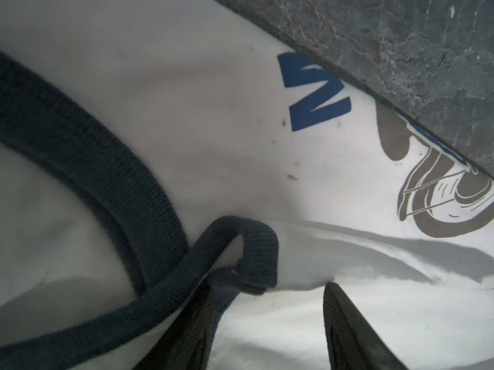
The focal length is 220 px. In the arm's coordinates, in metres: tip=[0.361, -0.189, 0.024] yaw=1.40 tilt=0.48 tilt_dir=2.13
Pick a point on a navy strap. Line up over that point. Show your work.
Navy strap: at (9, 105)
Spot straight below the gripper: (254, 278)
Error right in the image ≈ -0.084 m
Error up in the image ≈ 0.077 m
Image right, in the arm's axes = (cos(yaw), sin(yaw)) = (cos(1.40), sin(1.40)) = (0.170, 0.985)
Image up, in the arm's axes = (-sin(yaw), cos(yaw)) = (-0.985, 0.170)
Move = error right × image right + error up × image up = -0.084 × (0.170, 0.985) + 0.077 × (-0.985, 0.170) = (-0.090, -0.070) m
New position = tip + move = (0.361, -0.189) + (-0.090, -0.070) = (0.271, -0.259) m
Distance to move = √((-0.090)² + (-0.070)²) = 0.114 m
Lined up to begin with (within 0.02 m)? 0.114 ≥ 0.02, so no
